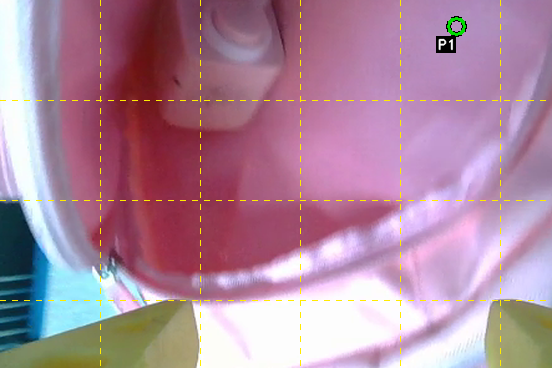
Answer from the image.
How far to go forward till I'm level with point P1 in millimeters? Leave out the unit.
91
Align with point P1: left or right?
right
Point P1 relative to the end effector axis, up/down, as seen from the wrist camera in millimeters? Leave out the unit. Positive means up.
36
